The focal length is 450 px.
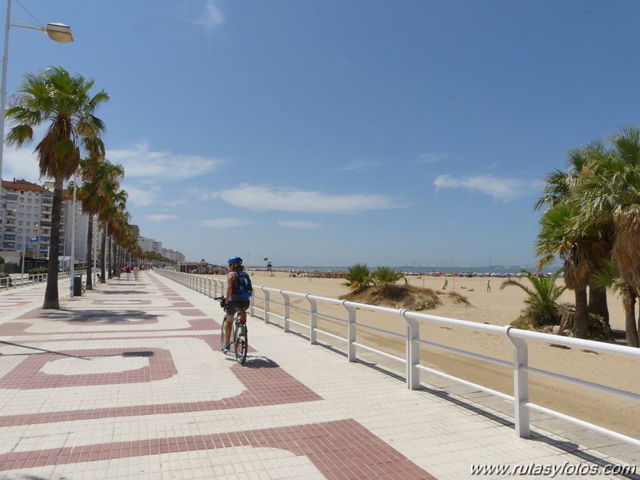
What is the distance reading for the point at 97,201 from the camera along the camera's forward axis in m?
28.8

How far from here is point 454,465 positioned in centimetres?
356

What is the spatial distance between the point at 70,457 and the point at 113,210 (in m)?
35.3

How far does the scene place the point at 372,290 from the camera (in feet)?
79.7

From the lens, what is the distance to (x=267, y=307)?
12.7 m

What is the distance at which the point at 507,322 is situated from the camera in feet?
61.7

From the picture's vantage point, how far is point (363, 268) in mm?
25406

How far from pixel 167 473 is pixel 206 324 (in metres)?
9.12

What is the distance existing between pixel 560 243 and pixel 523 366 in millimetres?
10674

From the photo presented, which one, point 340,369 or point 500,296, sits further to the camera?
point 500,296

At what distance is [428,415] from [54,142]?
52.2 ft

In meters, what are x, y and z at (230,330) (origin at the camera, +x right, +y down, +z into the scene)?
(-1.56, 1.57, 7.84)

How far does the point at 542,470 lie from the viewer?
346 cm

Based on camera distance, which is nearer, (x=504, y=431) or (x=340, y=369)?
(x=504, y=431)

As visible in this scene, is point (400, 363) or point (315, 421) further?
point (400, 363)

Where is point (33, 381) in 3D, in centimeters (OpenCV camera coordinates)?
(-386, 190, 607)

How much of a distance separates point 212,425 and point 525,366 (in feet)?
9.95

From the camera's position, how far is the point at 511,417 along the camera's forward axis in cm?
464

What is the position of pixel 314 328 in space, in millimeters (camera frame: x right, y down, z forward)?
(-113, 1772, 9070)

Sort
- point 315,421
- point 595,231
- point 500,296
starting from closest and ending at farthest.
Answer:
point 315,421 → point 595,231 → point 500,296

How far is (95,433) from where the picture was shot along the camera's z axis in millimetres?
4160

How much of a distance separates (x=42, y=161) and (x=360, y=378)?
47.9 feet

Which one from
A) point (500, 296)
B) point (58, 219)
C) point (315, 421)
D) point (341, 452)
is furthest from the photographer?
point (500, 296)
